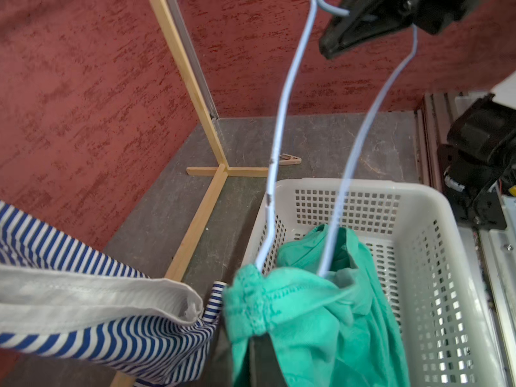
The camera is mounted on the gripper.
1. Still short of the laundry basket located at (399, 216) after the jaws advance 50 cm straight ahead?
Nope.
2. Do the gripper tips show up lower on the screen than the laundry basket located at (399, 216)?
Yep.
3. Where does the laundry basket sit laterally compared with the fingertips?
It comes to 26.3 cm right.
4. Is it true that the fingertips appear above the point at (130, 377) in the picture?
Yep.
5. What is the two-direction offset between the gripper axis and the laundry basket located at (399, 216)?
Shift 26.3 cm right and 10.7 cm down.
